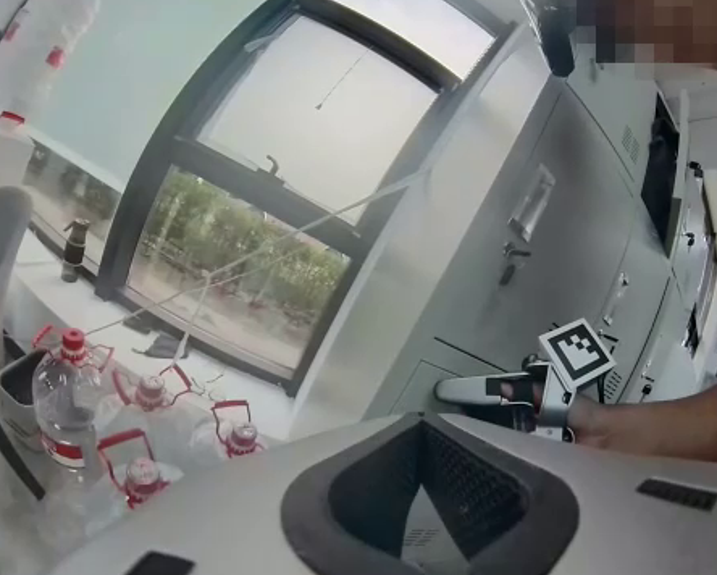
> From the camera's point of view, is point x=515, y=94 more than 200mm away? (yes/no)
Yes
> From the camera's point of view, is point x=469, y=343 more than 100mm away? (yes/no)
Yes
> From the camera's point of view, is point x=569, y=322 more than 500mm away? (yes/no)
No
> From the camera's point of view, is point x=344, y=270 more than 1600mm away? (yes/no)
No
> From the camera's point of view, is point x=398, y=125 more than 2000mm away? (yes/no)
No
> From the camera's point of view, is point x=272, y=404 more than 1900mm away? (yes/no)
No
